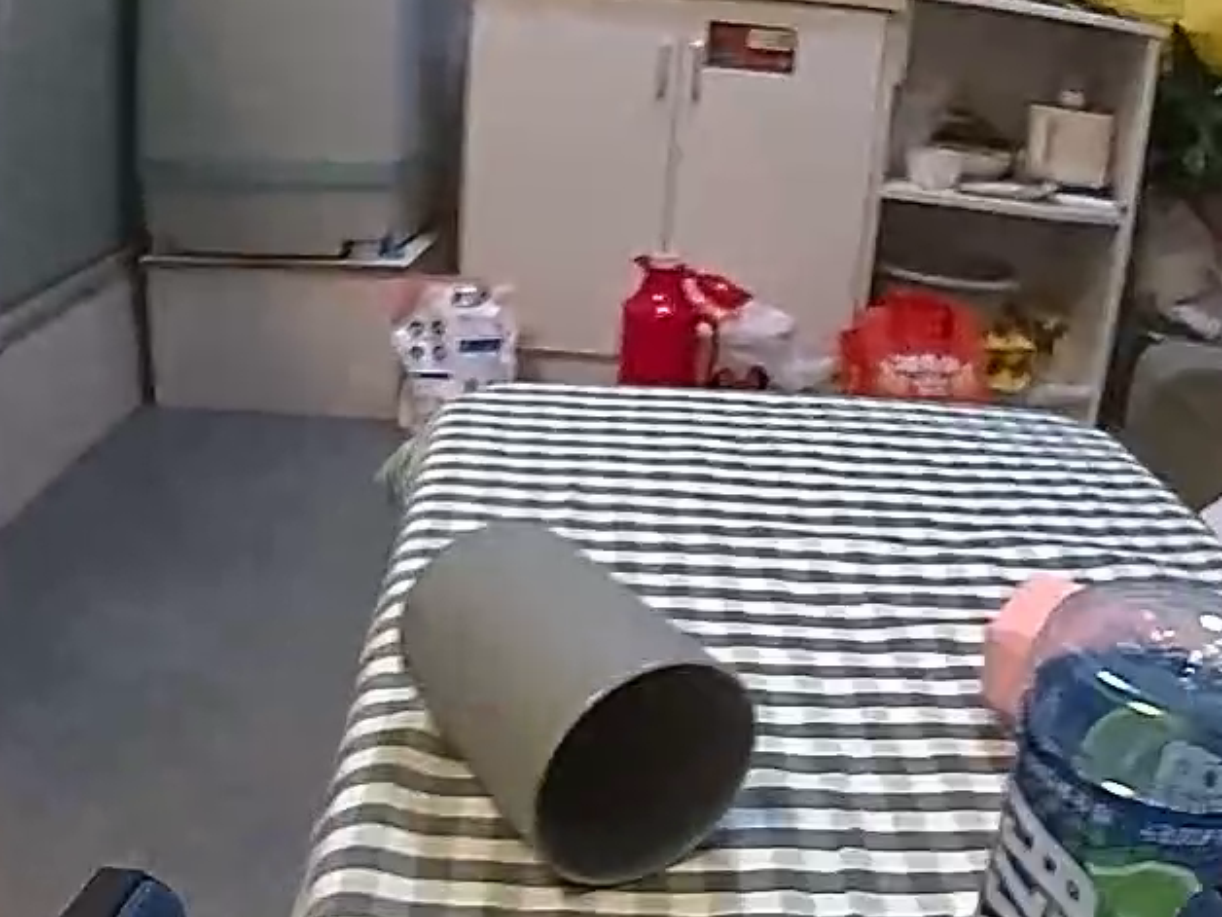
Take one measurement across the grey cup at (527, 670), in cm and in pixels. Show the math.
Real span ≈ 11.5 cm
Endpoints: (421, 574), (709, 836)
Apparent span = sqrt((709 - 421)^2 + (836 - 574)^2) = 389 px
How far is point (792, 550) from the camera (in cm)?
52.5
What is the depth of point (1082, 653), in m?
0.251
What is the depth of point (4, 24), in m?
1.410
